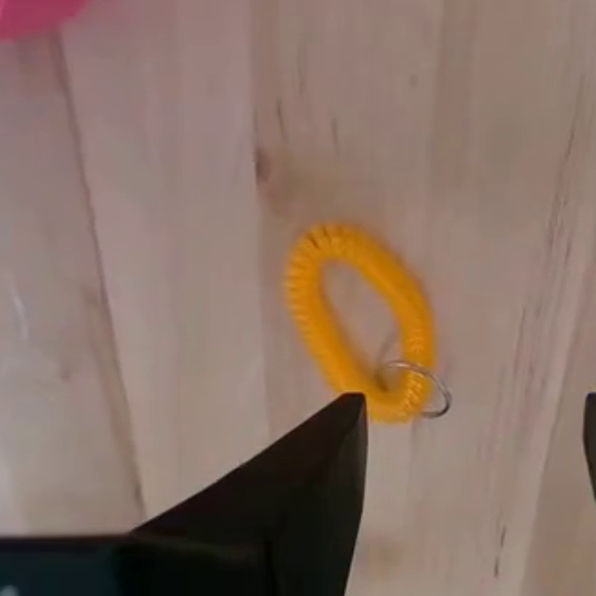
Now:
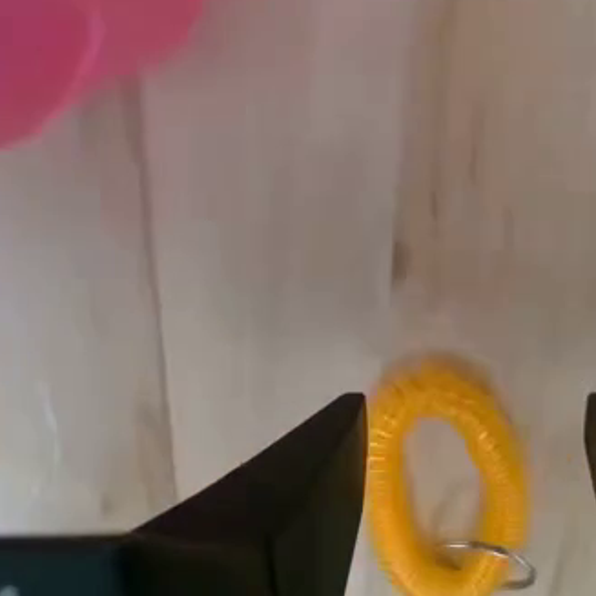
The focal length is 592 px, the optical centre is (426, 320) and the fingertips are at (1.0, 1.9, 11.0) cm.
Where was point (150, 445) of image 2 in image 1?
[95, 320]
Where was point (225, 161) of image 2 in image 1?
[127, 94]
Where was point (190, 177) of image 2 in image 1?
[104, 107]
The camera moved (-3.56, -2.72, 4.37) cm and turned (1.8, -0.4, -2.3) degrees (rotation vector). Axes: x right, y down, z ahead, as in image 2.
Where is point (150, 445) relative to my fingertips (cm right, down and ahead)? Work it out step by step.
Match in image 1: (95, 320)
Lens distortion: small
With the camera's turn undone = (95, 320) rotated by (-1.8, 0.4, 2.3) degrees = (100, 325)
Parallax in y = 325 − 445 = -120 px
Pixels from centre = 325 − 320 = 5 px
Depth = (focal length × move down − pixels from centre × move ahead) / parallax = (592 × (-2.72) − 5 × 4.37) / (-120) = (-1610.24 − 21.85) / (-120) = -1632.09 / (-120) = 13.6 cm
Right of the camera = (x − centre x) × depth / focal length = (150 − 426) × 13.6 / 592 = -6.3 cm
Down from the camera = (y − centre y) × depth / focal length = (445 − 320) × 13.6 / 592 = 2.9 cm
From the fingertips = (right, down, depth) − fingertips = (-6.3, 2.9, 13.6) − (1.0, 1.9, 11.0) = (-7.3, 1.0, 2.6) cm
Between the fingers? no
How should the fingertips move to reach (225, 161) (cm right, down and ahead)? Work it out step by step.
Match in image 1: (127, 94)
Lens distortion: small
With the camera's turn undone = (127, 94) rotated by (-1.8, 0.4, 2.3) degrees = (144, 104)
Parallax in x = 144 − 225 = -81 px
Pixels from centre = 144 − 426 = -282 px
Depth = (focal length × move right − pixels from centre × move ahead) / parallax = (592 × (-3.56) − (-282) × 4.37) / (-81) = (-2107.52 − (-1232.34)) / (-81) = -875.18 / (-81) = 10.8 cm
Right of the camera = (x − centre x) × depth / focal length = (225 − 426) × 10.8 / 592 = -3.7 cm
Down from the camera = (y − centre y) × depth / focal length = (161 − 320) × 10.8 / 592 = -2.9 cm
From the fingertips = (right, down, depth) − fingertips = (-3.7, -2.9, 10.8) − (1.0, 1.9, 11.0) = (-4.7, -4.8, -0.2) cm
Between the fingers? no
